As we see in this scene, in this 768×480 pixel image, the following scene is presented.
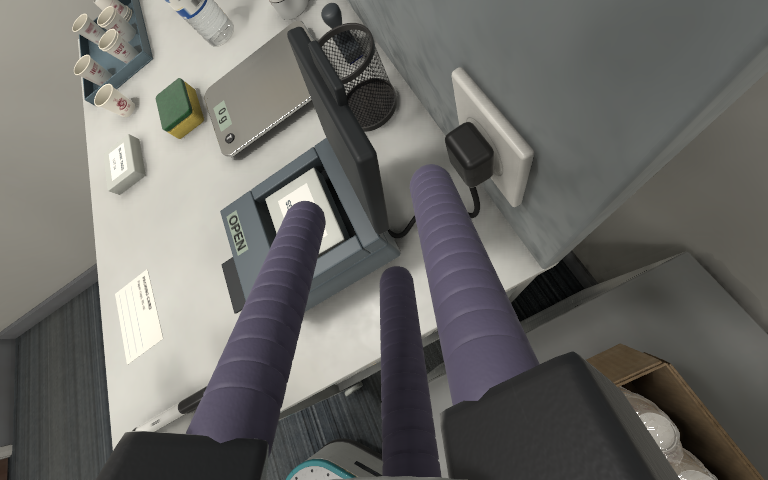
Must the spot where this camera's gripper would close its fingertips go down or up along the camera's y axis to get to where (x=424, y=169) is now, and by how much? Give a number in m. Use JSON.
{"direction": "up", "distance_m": 0.019}

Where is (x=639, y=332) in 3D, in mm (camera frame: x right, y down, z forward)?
(398, 144, 475)

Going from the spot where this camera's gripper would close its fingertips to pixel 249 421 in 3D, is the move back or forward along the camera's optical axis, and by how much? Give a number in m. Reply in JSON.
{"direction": "back", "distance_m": 0.082}

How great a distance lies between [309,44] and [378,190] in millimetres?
106

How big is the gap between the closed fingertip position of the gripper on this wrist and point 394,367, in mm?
63

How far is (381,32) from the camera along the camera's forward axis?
39.3cm

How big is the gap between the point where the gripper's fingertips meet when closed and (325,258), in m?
0.173

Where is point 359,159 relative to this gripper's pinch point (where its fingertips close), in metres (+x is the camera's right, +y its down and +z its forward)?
(-0.012, -0.040, 0.041)

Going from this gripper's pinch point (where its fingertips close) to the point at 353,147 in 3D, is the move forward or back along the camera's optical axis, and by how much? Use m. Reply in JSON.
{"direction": "forward", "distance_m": 0.044}

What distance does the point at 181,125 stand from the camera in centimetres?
54.0

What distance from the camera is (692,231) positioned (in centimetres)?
48.0

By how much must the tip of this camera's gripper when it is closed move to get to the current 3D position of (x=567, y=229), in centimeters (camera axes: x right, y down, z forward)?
(12.2, 0.1, 5.7)

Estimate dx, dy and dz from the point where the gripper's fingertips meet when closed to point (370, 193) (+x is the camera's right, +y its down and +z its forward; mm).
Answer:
(-7, -25, 74)

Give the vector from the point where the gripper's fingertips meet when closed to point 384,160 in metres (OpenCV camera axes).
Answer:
(0.004, -0.099, 0.269)

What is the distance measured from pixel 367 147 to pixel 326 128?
11.1 cm

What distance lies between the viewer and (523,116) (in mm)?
167

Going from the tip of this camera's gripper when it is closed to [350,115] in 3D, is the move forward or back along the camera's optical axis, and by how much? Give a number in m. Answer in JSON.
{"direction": "forward", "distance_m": 0.053}

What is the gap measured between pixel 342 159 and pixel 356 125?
7.5cm

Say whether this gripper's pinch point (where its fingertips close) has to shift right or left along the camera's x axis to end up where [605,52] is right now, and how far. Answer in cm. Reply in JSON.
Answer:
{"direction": "right", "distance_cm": 7.2}

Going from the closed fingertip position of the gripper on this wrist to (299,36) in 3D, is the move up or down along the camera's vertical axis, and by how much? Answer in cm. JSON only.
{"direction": "up", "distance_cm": 14.4}
